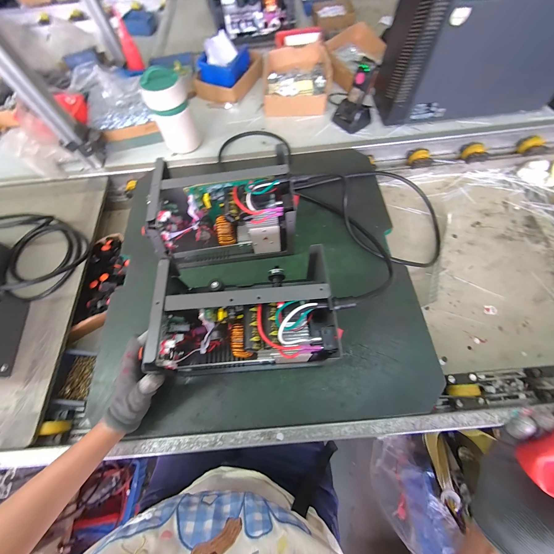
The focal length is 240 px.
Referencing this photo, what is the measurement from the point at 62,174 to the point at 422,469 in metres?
1.202

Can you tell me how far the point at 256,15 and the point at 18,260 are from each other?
42.86 inches

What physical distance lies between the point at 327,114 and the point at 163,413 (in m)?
0.828

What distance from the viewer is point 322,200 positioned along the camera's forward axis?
0.554 m

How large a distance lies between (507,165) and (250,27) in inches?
38.63

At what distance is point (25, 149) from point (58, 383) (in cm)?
55.7

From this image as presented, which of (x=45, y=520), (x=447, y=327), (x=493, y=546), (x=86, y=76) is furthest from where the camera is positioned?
(x=86, y=76)

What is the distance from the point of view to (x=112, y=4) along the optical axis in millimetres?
1223

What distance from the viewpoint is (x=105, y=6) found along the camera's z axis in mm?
1209

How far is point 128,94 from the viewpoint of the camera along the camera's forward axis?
0.664 meters

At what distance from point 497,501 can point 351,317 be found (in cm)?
26.1

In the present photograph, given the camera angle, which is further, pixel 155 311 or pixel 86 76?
pixel 86 76

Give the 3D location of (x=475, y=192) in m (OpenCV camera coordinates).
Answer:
(0.537, -0.229, 0.642)

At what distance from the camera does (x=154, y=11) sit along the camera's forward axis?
114.9 cm

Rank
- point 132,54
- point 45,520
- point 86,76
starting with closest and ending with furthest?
point 45,520
point 86,76
point 132,54

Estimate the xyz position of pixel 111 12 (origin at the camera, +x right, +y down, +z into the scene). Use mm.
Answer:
(-866, -1381, 1238)

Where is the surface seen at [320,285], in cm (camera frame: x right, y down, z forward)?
(5.4, 1.1, 30.0)

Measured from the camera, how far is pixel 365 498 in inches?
36.02

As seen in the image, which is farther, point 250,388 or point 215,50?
point 215,50

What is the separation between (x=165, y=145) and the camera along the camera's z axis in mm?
669

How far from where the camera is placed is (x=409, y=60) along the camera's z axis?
0.519m

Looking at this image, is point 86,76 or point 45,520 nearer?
point 45,520

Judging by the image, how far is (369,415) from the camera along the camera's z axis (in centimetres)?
37.3
